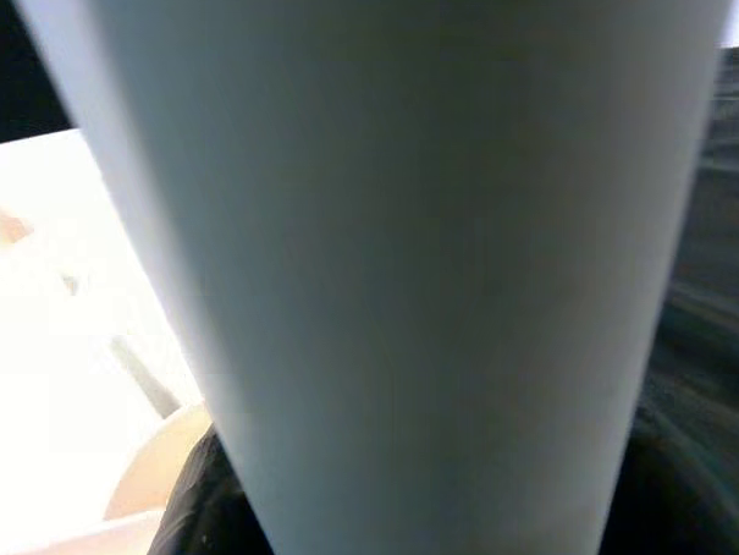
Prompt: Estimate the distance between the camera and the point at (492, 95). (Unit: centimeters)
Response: 3.7cm

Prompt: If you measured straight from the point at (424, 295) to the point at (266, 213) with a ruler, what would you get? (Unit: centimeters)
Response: 1.5cm

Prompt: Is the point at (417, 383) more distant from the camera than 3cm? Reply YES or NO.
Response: YES

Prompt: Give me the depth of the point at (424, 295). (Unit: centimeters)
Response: 4.3cm

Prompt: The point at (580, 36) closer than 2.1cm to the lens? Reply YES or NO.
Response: NO

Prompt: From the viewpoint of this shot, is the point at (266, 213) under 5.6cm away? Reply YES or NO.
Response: YES

